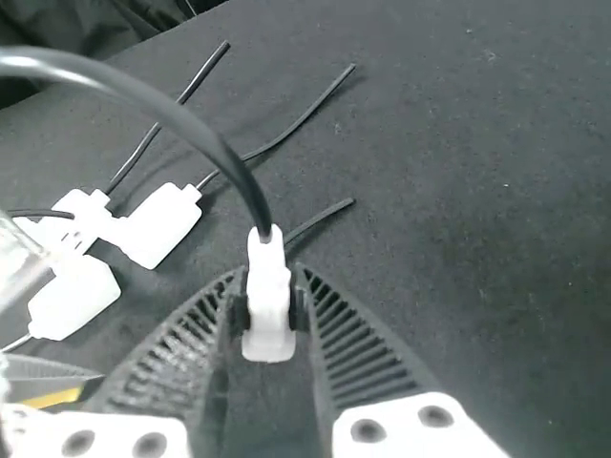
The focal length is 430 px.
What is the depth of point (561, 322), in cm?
18.4
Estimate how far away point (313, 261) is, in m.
0.235
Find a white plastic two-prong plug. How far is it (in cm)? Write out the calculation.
Position in the image: (265, 306)
Edges: (246, 293), (289, 293)
Span in the image = 289 − 246 = 43 px
True span ≈ 1.2 cm
Distance from the camera = focal length × true span / span in the image = 430 × 1.2 / 43 = 12.0 cm
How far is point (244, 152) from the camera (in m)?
0.285
